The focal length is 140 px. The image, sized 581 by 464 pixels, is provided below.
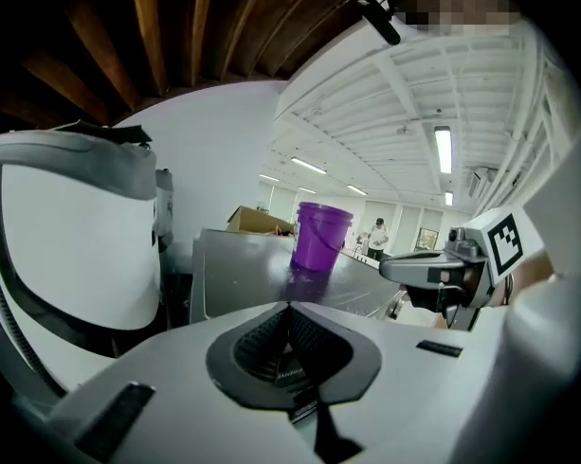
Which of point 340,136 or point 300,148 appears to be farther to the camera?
point 300,148

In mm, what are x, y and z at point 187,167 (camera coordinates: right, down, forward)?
(-954, -602, 1074)

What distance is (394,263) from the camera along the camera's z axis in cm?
15.9

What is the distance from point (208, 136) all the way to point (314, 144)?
2.539 m

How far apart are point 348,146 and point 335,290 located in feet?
11.006

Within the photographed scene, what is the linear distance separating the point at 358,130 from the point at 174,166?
2.732 meters

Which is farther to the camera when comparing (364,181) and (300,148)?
(364,181)

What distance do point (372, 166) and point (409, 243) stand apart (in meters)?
3.378

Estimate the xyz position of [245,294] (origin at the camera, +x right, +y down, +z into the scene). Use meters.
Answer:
(-0.073, 0.103, 0.219)

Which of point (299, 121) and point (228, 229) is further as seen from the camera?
point (299, 121)

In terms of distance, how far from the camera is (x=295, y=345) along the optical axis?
0.090 metres

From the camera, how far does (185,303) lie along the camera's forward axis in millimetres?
1017

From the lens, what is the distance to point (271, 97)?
1.271 m

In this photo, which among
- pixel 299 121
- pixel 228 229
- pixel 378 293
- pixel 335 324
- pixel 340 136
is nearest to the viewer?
pixel 335 324

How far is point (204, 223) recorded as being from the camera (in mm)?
1351

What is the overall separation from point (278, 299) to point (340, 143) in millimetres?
3424

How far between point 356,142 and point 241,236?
9.975 feet

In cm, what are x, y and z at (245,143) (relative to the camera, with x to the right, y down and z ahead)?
(-47.5, -93.6, 131.6)

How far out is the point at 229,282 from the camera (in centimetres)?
23.8

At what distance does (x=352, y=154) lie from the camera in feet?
9.768

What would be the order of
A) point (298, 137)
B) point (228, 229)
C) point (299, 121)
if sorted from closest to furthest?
point (228, 229), point (299, 121), point (298, 137)

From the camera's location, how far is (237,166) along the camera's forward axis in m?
1.356

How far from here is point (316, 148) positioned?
312.9 centimetres
